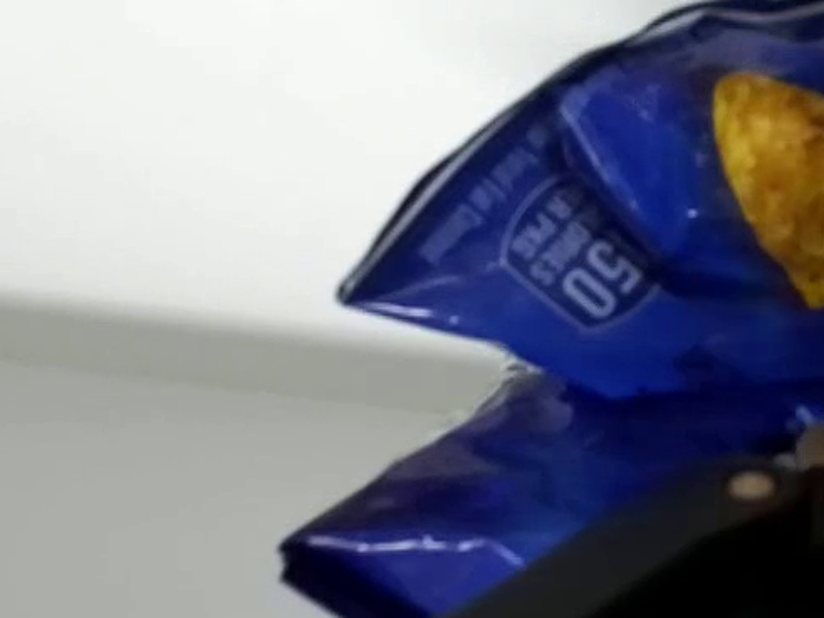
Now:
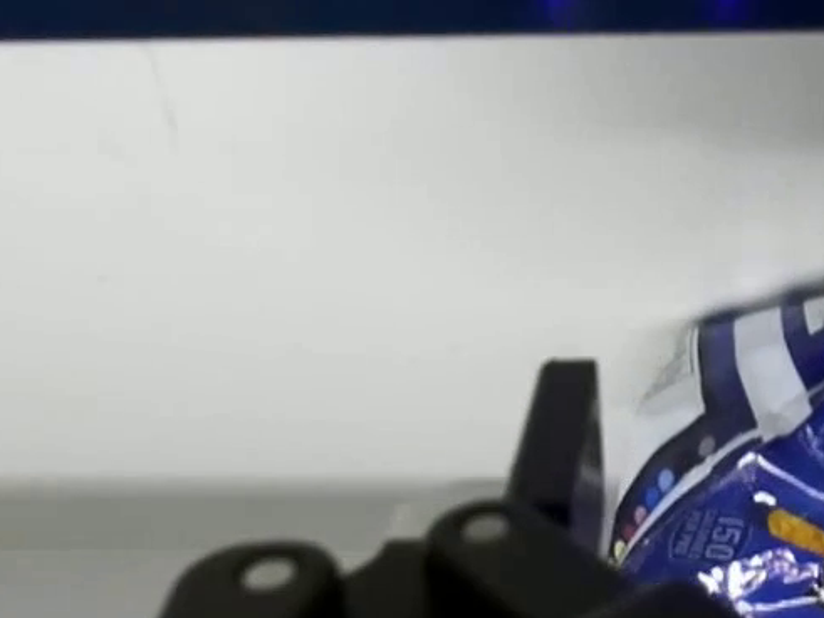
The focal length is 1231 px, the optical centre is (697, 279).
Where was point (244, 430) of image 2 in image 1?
[285, 279]
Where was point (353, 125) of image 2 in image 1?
[439, 7]
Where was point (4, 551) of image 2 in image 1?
[41, 370]
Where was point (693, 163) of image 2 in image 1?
hidden
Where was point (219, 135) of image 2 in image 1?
[321, 1]
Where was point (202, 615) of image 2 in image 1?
on the gripper
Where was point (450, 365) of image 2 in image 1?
hidden
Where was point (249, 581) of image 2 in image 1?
on the gripper
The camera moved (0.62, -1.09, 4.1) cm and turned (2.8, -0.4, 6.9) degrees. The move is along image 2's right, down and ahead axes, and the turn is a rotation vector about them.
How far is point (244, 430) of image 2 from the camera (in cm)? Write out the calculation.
Same point in image 1: (285, 279)
Lens distortion: small
Without the rotation = (285, 279) rotated by (-2.8, 0.4, -6.9) degrees = (300, 388)
Shift in x = 300 - 244 = 56 px
Pixels from centre = 300 - 697 = -397 px
Depth = (focal length · move right - pixels from centre · move ahead) / shift = (1231 · 0.62 - (-397) · 4.1) / 56 = (763.22 - (-1627.7)) / 56 = 2390.92 / 56 = 42.7 cm
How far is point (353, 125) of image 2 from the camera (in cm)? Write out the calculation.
Same point in image 1: (439, 7)
Lens distortion: small
Without the rotation = (439, 7) rotated by (-2.8, 0.4, -6.9) degrees = (423, 102)
Shift in x = 423 - 353 = 70 px
Pixels from centre = 423 - 697 = -274 px
Depth = (focal length · move right - pixels from centre · move ahead) / shift = (1231 · 0.62 - (-274) · 4.1) / 70 = (763.22 - (-1123.4)) / 70 = 1886.62 / 70 = 27.0 cm
